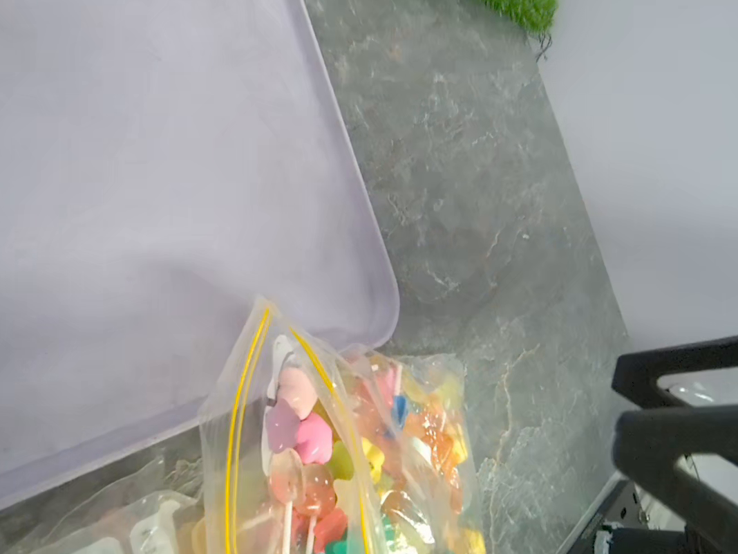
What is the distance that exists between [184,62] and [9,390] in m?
0.175

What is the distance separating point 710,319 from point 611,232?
0.139 m

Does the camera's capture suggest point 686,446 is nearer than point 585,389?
Yes

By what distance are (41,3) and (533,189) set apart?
0.450 meters

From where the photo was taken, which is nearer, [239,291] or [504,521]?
[239,291]

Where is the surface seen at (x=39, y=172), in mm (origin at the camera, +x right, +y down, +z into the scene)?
(-134, -40, 177)

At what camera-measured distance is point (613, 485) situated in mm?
463

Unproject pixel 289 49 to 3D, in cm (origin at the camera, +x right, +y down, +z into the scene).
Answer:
(-5.3, -13.4, 30.8)

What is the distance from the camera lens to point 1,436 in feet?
0.462

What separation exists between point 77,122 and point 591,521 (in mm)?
462

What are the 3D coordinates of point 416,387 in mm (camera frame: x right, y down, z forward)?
(26, 61, 273)

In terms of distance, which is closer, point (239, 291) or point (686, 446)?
point (686, 446)

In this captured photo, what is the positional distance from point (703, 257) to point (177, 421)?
2.012 feet

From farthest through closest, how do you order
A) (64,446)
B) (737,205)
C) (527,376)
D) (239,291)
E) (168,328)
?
(737,205) > (527,376) > (239,291) > (168,328) > (64,446)

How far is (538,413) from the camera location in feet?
1.324

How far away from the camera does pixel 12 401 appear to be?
0.146 m

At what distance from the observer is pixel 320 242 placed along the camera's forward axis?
27.7 cm

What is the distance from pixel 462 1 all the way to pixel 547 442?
1.363 ft

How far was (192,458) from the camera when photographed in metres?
0.186

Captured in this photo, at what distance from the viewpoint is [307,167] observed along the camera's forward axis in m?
0.288

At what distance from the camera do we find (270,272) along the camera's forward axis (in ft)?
0.801

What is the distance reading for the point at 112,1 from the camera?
22.6 centimetres

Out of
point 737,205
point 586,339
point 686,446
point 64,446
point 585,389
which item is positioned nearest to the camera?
point 686,446
